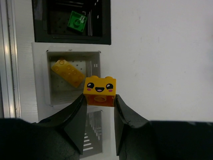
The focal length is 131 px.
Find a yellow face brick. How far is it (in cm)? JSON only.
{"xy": [100, 90], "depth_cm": 12.9}
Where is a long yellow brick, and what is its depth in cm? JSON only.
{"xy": [68, 72], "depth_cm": 26.1}
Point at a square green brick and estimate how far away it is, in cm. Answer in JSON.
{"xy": [77, 21], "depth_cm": 26.4}
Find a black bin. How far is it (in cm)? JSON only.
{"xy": [38, 20], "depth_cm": 16.2}
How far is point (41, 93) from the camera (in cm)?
17.2
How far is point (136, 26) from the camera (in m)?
0.362
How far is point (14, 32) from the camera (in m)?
0.271
